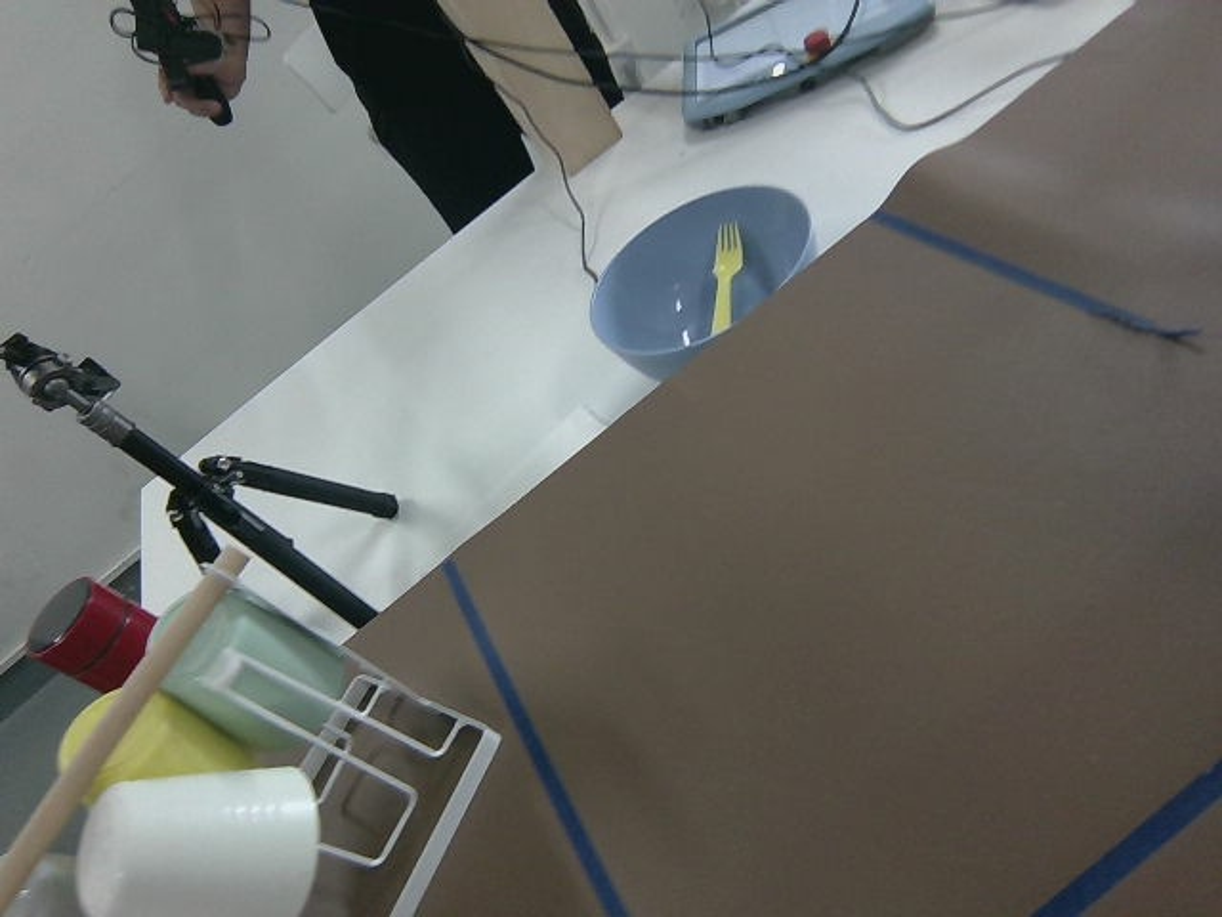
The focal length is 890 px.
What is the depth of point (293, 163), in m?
2.199
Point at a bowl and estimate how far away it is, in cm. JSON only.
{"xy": [652, 306], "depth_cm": 77.3}
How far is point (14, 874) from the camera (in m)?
0.373
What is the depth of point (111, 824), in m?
0.374
